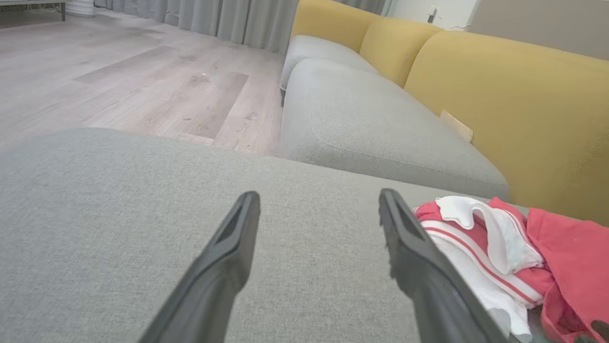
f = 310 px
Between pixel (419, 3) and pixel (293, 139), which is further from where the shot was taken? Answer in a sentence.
Pixel (419, 3) is further.
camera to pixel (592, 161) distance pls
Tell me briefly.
Approximately 0.641 meters.
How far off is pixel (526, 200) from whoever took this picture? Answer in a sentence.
It's about 0.754 meters away.
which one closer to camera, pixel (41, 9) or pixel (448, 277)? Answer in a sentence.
It looks like pixel (448, 277) is nearer.
